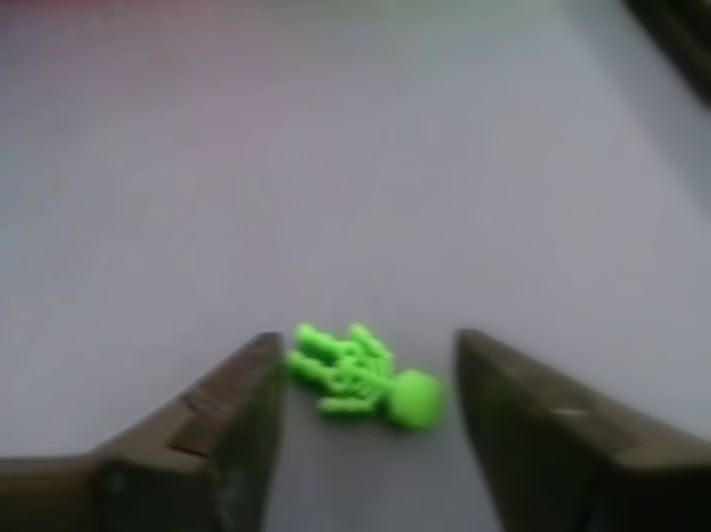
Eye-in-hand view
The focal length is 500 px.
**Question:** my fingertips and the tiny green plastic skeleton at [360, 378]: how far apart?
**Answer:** 0.004 meters

